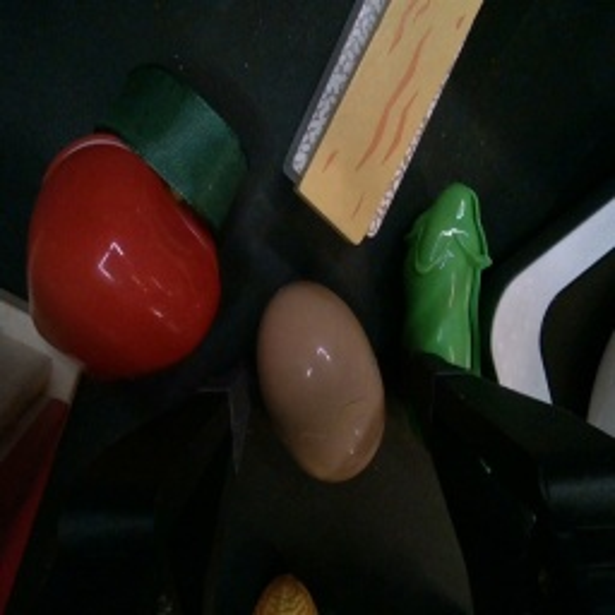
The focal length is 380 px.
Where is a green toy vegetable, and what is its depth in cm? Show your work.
Pixel: (450, 279)
Edges: (405, 273), (479, 281)
Span in the image = √((479 - 405)² + (281 - 273)²) = 74 px
Physical span ≈ 2.8 cm
Distance = focal length · physical span / span in the image = 380 · 2.8 / 74 = 14.4 cm
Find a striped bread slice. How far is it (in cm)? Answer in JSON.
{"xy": [392, 87], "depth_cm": 12.7}
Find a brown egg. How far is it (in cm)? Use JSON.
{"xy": [320, 378], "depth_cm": 12.7}
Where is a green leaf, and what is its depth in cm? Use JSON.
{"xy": [183, 138], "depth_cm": 11.5}
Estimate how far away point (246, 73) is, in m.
0.147
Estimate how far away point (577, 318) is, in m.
0.170
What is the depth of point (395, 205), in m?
0.169
